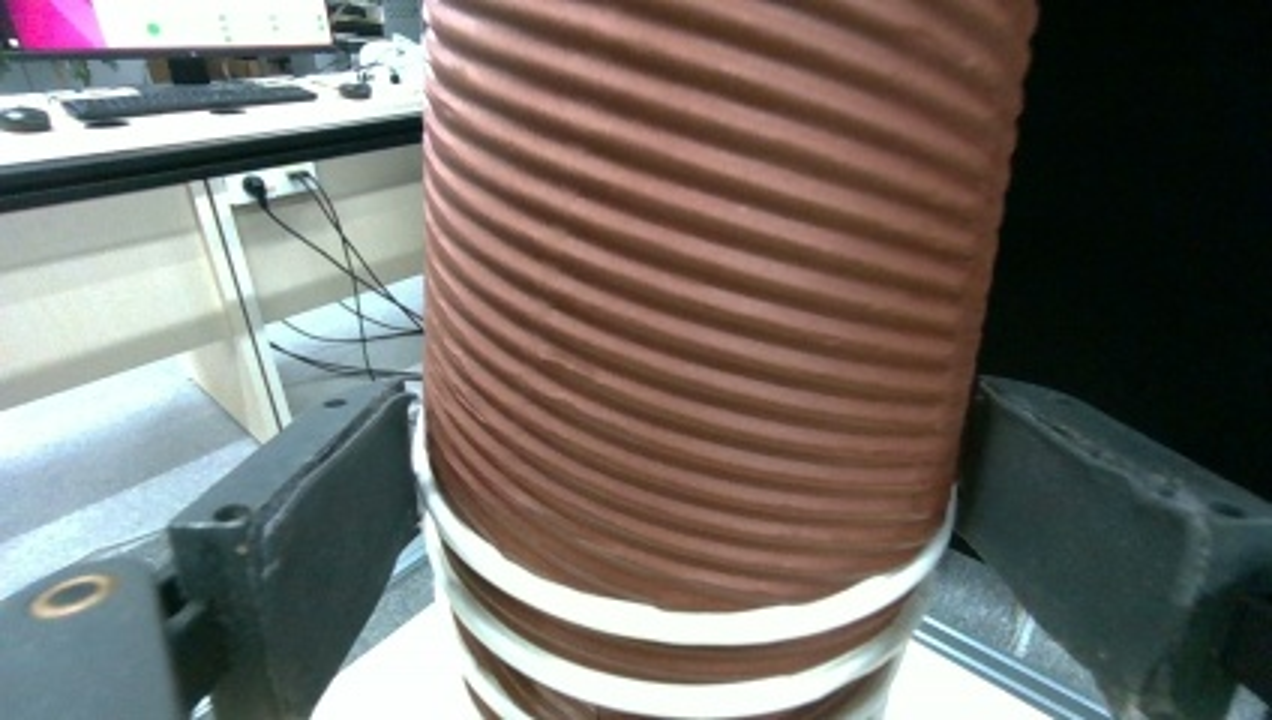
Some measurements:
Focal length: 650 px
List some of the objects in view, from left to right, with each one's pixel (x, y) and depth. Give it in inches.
- white desk: [124, 247], 44.9 in
- black keyboard: [199, 97], 50.8 in
- white power strip: [283, 181], 49.9 in
- white desk: [412, 673], 14.1 in

